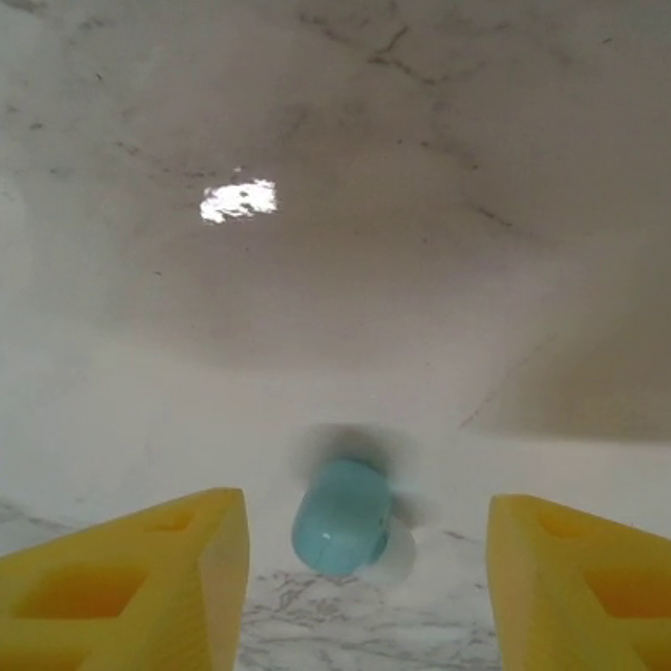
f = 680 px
marble table in view: Y.
